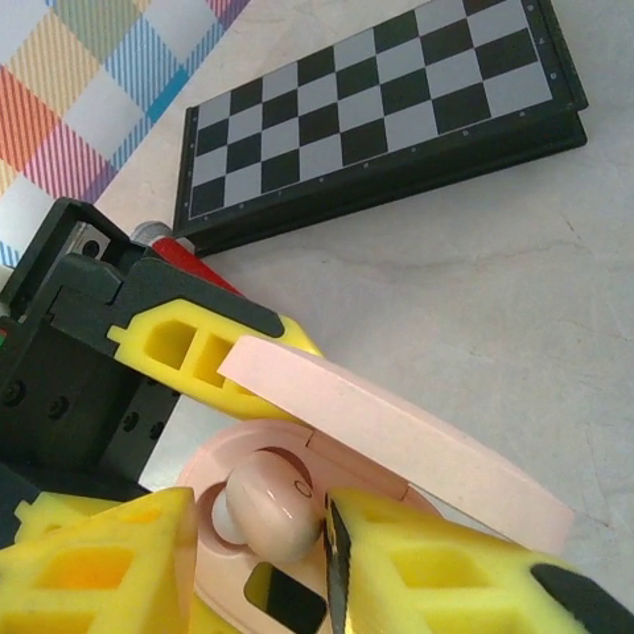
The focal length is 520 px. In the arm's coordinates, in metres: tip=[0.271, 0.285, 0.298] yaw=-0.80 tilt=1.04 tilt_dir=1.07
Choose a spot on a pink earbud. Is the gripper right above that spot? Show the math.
Pink earbud: at (264, 511)
Spot straight below the gripper: (260, 514)
Offset right in the picture ≈ 0.001 m
Offset up in the picture ≈ 0.001 m
Picture right, in the arm's axes = (cos(yaw), sin(yaw)) = (cos(-0.80), sin(-0.80)) = (0.697, -0.717)
Picture up, in the arm's axes = (-sin(yaw), cos(yaw)) = (0.717, 0.697)
Move = offset right * picture right + offset up * picture up = 0.001 * (0.697, -0.717) + 0.001 * (0.717, 0.697) = (0.001, 0.000) m
Goal = tip + move = (0.271, 0.285) + (0.001, 0.000) = (0.272, 0.285) m
Distance to move = sqrt(0.001^2 + 0.000^2) = 0.001 m
Lined up (within 0.02 m)? 0.001 < 0.02, so yes
